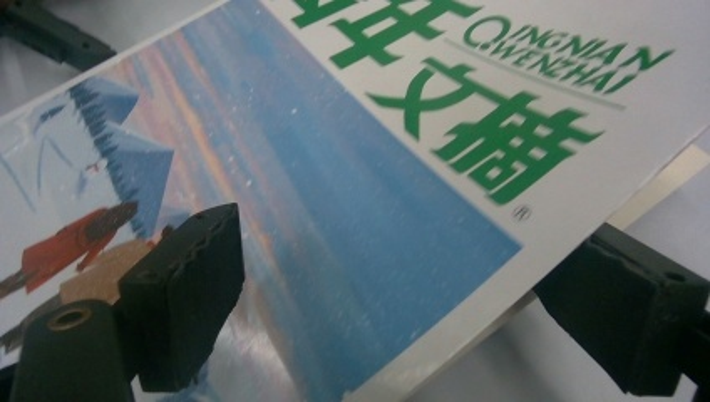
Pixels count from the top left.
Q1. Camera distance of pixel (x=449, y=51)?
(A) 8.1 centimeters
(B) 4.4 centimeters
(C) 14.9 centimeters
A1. C

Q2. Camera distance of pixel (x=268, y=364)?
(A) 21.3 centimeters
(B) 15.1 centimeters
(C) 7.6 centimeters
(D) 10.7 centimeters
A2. D

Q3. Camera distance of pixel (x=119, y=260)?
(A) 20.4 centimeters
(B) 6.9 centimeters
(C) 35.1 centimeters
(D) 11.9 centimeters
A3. D

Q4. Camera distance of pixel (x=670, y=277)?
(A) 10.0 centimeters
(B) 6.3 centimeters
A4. B

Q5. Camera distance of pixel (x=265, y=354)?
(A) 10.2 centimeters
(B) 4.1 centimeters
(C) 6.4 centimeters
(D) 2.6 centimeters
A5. A

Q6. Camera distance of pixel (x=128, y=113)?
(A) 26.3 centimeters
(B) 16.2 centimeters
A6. B

